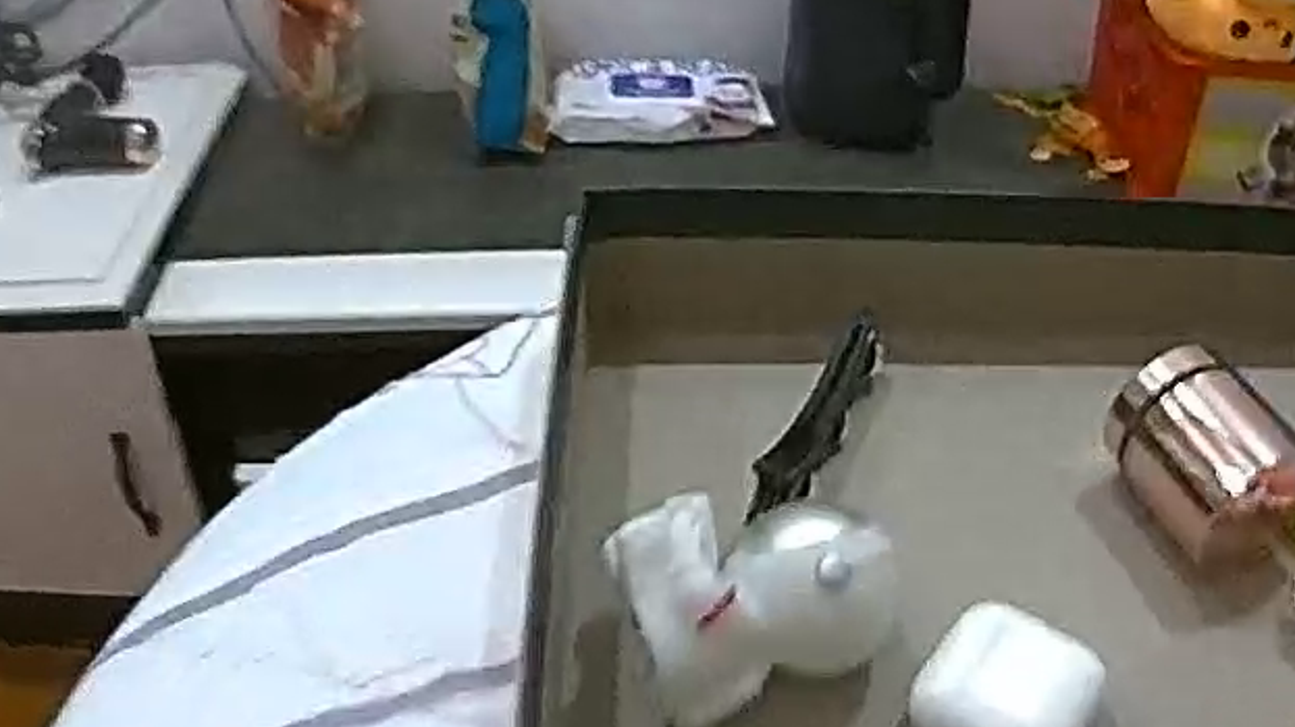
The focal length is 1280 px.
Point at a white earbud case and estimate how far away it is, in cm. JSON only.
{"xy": [1007, 696], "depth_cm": 29.3}
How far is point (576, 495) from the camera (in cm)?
35.1
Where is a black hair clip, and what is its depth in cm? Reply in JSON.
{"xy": [822, 422], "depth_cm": 37.4}
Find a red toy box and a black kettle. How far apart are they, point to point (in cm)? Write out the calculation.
Red toy box: pixel (1281, 102), depth ≈ 99.6 cm
Black kettle: pixel (874, 44), depth ≈ 105.5 cm
Difference across the image ≈ 35.1 cm
Depth difference = 105.5 - 99.6 = 5.9 cm
Total distance = sqrt(difference across the image^2 + depth difference^2) = sqrt(35.1^2 + 5.9^2) = 35.6 cm
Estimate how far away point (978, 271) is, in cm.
41.1
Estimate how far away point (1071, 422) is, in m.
0.398
